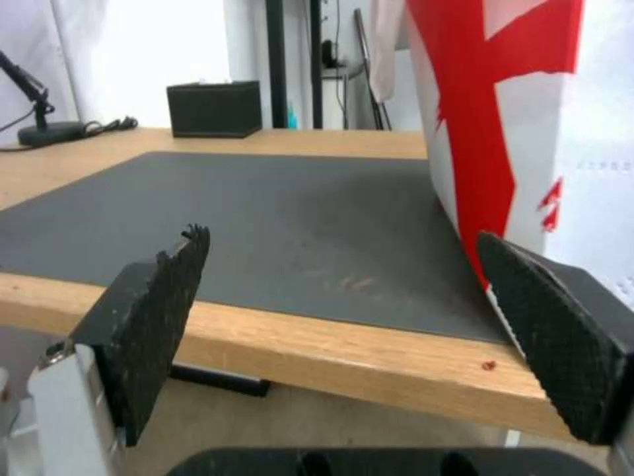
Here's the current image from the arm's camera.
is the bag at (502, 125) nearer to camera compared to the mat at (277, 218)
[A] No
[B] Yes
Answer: B
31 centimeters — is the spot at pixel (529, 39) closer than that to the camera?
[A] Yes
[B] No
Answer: A
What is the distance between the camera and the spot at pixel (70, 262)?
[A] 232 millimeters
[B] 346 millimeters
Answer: B
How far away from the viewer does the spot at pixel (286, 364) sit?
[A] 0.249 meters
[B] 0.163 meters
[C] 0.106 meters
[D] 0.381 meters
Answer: A
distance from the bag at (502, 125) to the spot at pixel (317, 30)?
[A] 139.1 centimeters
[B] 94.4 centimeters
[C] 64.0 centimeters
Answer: A
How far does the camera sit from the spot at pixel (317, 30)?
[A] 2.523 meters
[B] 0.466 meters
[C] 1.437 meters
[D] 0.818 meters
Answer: C
